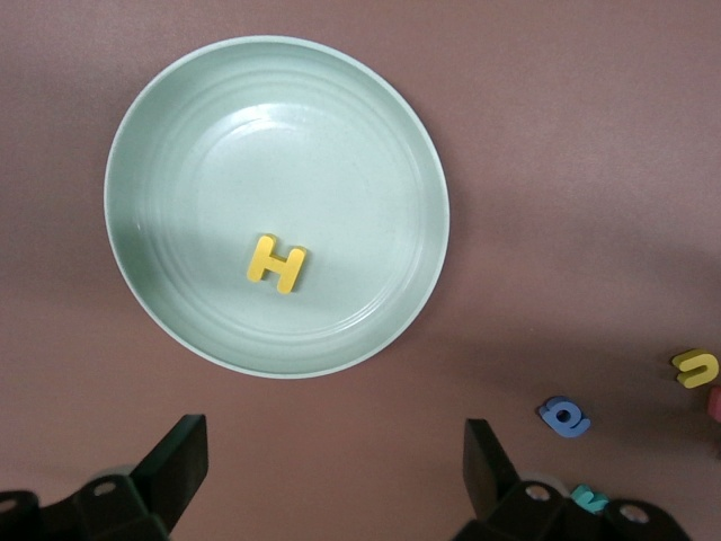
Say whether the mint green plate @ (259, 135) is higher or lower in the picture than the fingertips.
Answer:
In the picture, the mint green plate @ (259, 135) appears higher than the fingertips.
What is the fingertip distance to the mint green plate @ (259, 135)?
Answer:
Distance is 18 cm.
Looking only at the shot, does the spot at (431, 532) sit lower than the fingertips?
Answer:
Yes.
